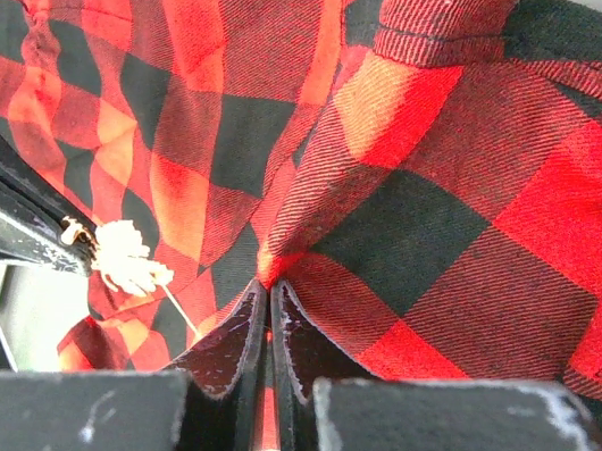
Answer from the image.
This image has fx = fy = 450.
The z-distance from the camera to the point at (465, 158) is 123 mm.
The z-distance from the camera to the point at (120, 11) is 210 mm.
The z-distance from the camera to the point at (373, 303) is 141 mm.
The z-distance from the camera to the point at (203, 286) is 210 mm.
The z-distance from the camera to the point at (496, 348) is 126 mm.
The z-distance from the camera to the point at (559, 349) is 117 mm.
